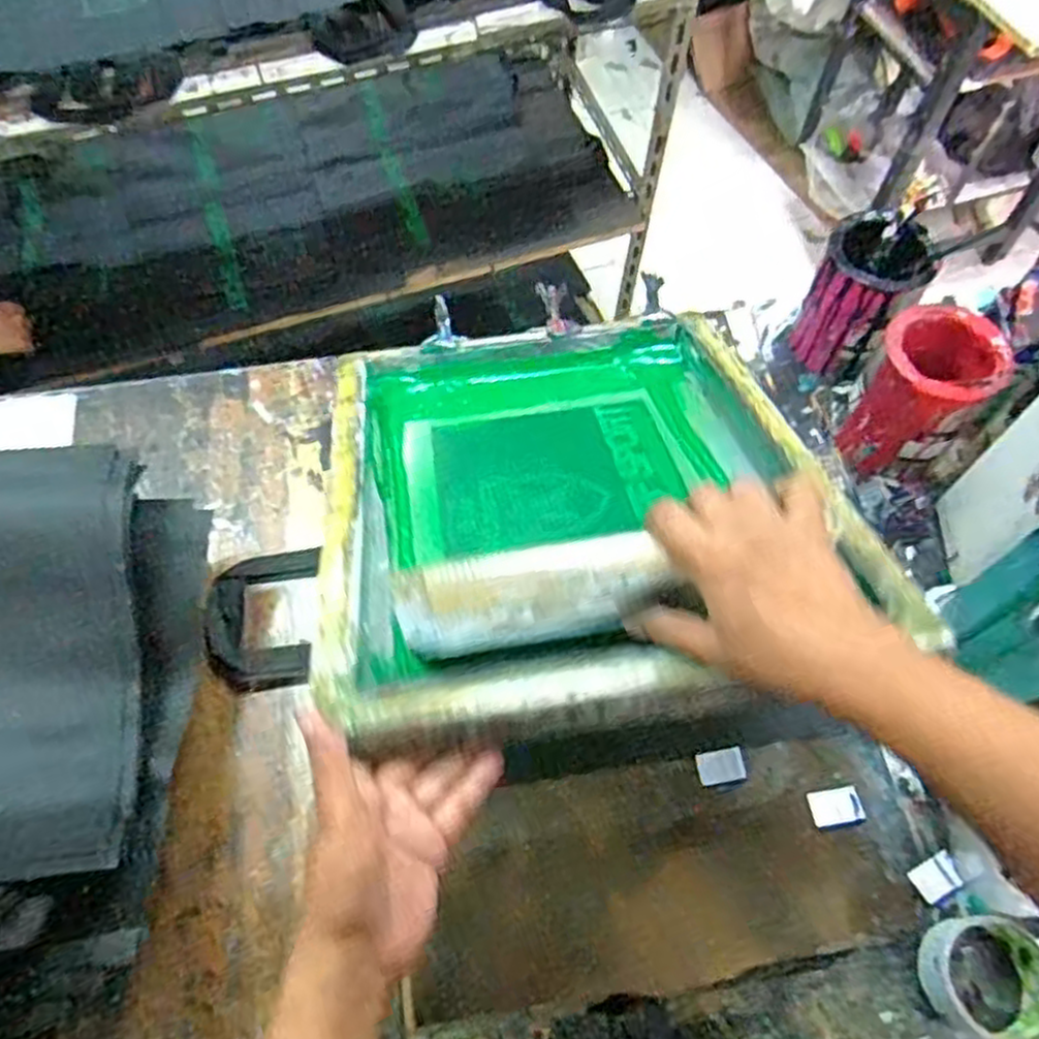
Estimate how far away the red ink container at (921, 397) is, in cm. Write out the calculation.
Edge pixels: (836, 444), (1002, 333)
True size ~ 19.5 cm
Size in pixels = sqrt((1002 - 836)**2 + (444 - 333)**2) = 200 px
Focal length ~ 780 px
Distance = focal length * true size / size in pixels = 780 * 19.5 / 200 = 76.0 cm
